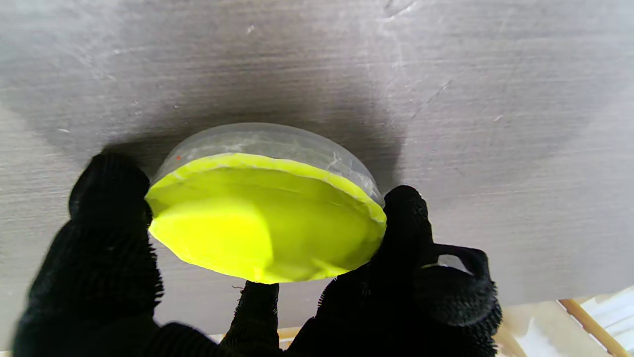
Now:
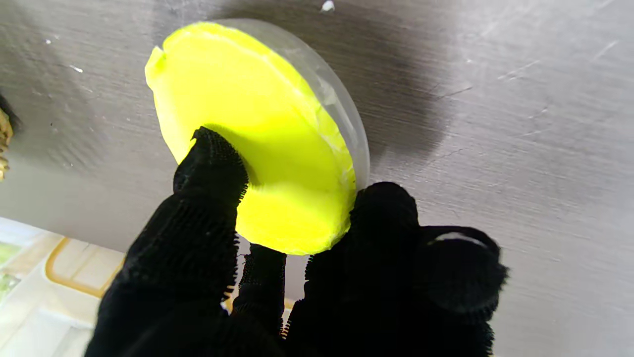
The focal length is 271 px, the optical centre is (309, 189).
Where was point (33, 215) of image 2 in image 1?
out of view
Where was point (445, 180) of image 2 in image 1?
[446, 133]
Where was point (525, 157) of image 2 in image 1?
[546, 64]
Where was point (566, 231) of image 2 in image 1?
[597, 150]
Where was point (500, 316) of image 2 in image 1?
[527, 267]
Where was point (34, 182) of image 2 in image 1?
out of view
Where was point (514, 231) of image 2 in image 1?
[538, 170]
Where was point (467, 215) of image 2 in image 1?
[480, 170]
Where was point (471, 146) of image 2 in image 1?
[474, 72]
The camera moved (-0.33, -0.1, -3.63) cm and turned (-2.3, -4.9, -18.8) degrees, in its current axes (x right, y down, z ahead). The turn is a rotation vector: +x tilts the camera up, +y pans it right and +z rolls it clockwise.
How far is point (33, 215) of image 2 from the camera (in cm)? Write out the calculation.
Match in image 1: out of view, so can't triangulate
Depth ≈ 38.4 cm
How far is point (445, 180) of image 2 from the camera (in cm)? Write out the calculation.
Match in image 1: (446, 133)
Lens distortion: small
With the camera's turn undone = (446, 133) rotated by (2.3, 4.9, 18.8) degrees = (491, 173)
Shift in x = 491 - 445 = 46 px
Pixels from centre = 491 - 309 = 182 px
Depth = (focal length * move right - pixels from centre * move ahead) / shift = (271 * (-0.33) - 182 * (-3.63)) / 46 = (-89.43 - (-660.66)) / 46 = 571.23 / 46 = 12.4 cm
